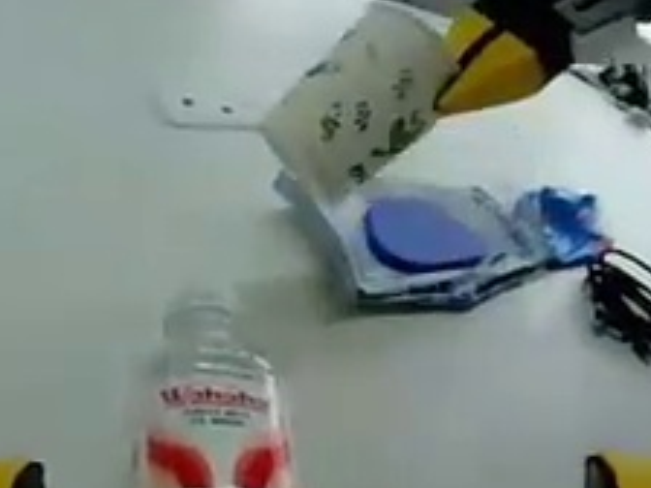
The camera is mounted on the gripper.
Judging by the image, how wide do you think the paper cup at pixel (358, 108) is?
5.4 centimeters
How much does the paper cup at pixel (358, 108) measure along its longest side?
8.9 centimeters
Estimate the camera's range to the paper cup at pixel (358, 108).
26.0 centimeters
